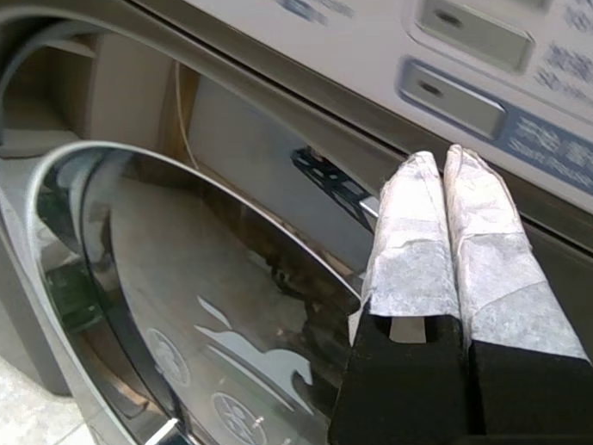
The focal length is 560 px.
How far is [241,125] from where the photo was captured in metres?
0.225

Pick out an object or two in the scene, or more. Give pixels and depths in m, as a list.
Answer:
- start button (451, 107): 0.143 m

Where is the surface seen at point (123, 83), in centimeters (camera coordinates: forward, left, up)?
(27.1, 7.8, 6.5)

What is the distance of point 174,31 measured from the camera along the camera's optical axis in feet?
0.676

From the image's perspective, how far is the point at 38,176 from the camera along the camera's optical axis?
40.9 cm

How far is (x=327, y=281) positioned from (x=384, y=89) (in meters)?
0.141

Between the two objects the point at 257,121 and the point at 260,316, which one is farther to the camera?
the point at 260,316

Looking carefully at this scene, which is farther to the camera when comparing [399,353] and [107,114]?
[107,114]

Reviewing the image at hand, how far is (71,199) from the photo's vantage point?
1.433 feet

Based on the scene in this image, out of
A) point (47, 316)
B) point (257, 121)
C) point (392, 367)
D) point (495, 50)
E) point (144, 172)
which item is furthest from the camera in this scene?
point (47, 316)

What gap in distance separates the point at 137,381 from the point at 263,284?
320 mm

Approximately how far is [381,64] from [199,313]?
0.286 m

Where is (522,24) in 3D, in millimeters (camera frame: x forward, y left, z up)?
(117, -51, 45)

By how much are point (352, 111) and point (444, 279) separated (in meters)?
0.092

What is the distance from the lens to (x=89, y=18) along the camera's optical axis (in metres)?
0.240

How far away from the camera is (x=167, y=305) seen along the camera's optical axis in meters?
0.435

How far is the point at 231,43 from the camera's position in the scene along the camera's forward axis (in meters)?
0.187

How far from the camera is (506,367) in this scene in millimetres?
72
